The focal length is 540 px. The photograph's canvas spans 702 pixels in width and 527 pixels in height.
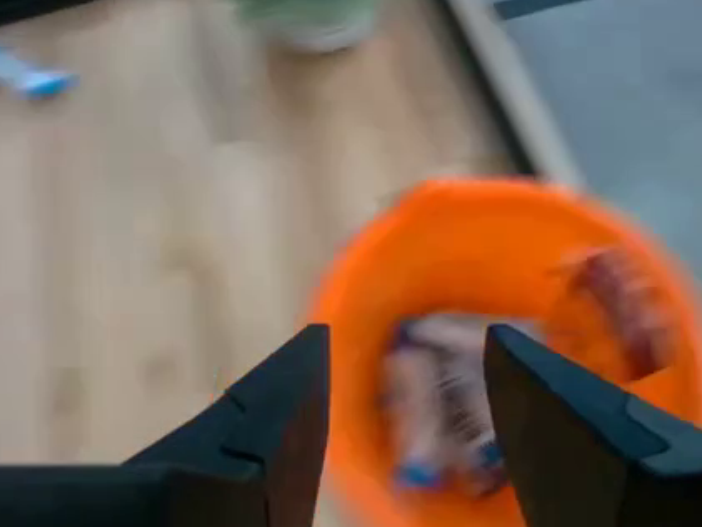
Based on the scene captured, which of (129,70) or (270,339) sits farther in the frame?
(129,70)

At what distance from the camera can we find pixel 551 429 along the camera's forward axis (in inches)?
3.10

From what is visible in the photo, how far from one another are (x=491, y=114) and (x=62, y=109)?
1.178 ft

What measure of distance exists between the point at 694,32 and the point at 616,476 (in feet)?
5.942

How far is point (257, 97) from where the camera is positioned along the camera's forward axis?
454 mm

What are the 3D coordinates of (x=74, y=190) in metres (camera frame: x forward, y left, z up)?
(0.436, 0.219, 0.057)

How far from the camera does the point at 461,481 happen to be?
295 millimetres

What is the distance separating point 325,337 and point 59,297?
36.7 centimetres

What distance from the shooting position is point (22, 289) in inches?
16.02

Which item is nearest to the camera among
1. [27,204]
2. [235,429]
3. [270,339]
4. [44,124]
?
[235,429]

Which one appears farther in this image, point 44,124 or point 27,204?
point 44,124

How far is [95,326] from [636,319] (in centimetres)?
34.5

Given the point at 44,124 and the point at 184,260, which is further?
the point at 44,124

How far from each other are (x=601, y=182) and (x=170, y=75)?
3.732ft

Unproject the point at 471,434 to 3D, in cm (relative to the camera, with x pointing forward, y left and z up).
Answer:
(29.1, -6.5, -9.3)

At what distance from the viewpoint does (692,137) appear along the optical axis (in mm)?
1338

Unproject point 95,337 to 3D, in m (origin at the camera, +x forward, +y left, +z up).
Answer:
(0.386, 0.179, -0.052)

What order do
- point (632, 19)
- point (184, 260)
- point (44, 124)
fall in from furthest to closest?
point (632, 19) > point (44, 124) > point (184, 260)

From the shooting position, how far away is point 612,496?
0.064 m

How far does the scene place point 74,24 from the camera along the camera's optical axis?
0.510 metres

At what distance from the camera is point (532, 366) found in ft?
0.281

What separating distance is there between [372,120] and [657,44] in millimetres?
1413

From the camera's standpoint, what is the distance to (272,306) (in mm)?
382
